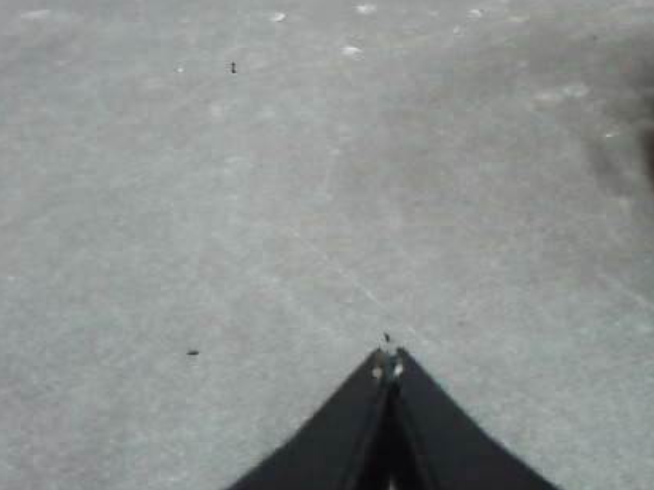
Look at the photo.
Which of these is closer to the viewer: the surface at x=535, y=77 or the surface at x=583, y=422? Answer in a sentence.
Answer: It looks like the surface at x=583, y=422 is nearer.
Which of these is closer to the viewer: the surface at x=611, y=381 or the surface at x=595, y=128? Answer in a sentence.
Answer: It looks like the surface at x=611, y=381 is nearer.
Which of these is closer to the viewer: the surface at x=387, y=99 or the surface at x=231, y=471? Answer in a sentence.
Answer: It looks like the surface at x=231, y=471 is nearer.
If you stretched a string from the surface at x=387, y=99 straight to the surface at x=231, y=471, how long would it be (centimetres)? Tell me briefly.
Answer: About 24.5 cm, straight-line.
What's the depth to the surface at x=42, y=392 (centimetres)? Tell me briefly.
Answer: Around 26.5 cm.
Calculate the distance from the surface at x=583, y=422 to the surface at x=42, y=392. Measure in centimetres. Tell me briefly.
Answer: 18.5 cm or so.
